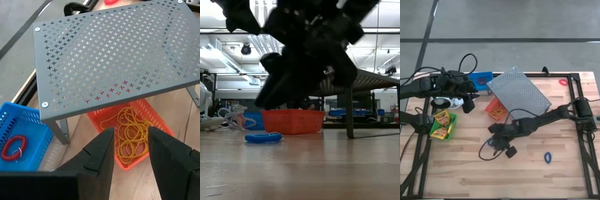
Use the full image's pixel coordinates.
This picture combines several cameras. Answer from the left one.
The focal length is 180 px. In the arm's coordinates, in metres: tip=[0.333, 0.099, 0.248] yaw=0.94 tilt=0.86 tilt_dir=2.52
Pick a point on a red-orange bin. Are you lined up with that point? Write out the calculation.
Red-orange bin: at (128, 137)
Where the gripper would land if lowered vertically: (124, 179)
Error right in the picture ≈ 0.010 m
Error up in the picture ≈ 0.079 m
Picture right, in the arm's axes = (cos(yaw), sin(yaw)) = (cos(0.94), sin(0.94)) = (0.590, 0.808)
Picture up, in the arm's axes = (-sin(yaw), cos(yaw)) = (-0.808, 0.590)
Move = error right × picture right + error up × picture up = 0.010 × (0.590, 0.808) + 0.079 × (-0.808, 0.590) = (-0.058, 0.055) m
Goal = tip + move = (0.333, 0.099) + (-0.058, 0.055) = (0.275, 0.154) m
Distance to move = √((-0.058)² + 0.055²) = 0.080 m
Lined up (within 0.02 m)? 0.080 ≥ 0.02, so no
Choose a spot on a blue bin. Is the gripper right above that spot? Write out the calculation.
Blue bin: at (3, 144)
Where the gripper would land if lowered vertically: (124, 179)
Error right in the picture ≈ -0.245 m
Error up in the picture ≈ 0.065 m
Picture right, in the arm's axes = (cos(yaw), sin(yaw)) = (cos(0.94), sin(0.94)) = (0.590, 0.808)
Picture up, in the arm's axes = (-sin(yaw), cos(yaw)) = (-0.808, 0.590)
Move = error right × picture right + error up × picture up = -0.245 × (0.590, 0.808) + 0.065 × (-0.808, 0.590) = (-0.197, -0.160) m
Goal = tip + move = (0.333, 0.099) + (-0.197, -0.160) = (0.136, -0.061) m
Distance to move = √((-0.197)² + (-0.160)²) = 0.254 m
Lined up (within 0.02 m)? 0.254 ≥ 0.02, so no
